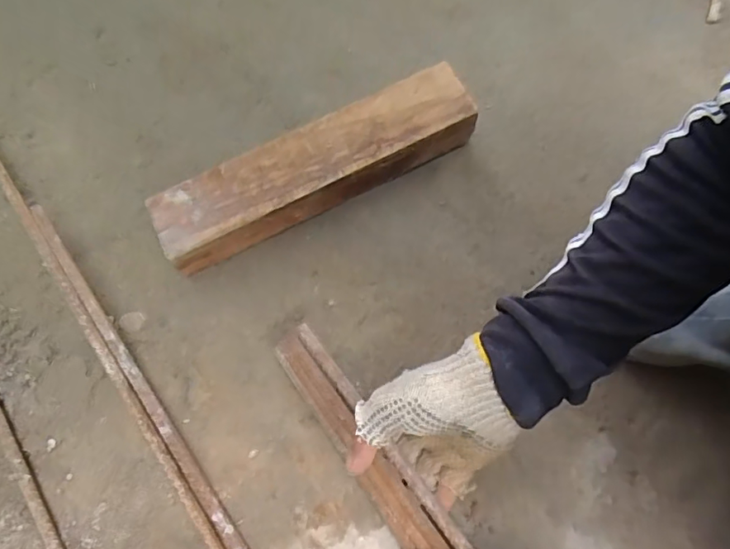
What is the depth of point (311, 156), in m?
0.50
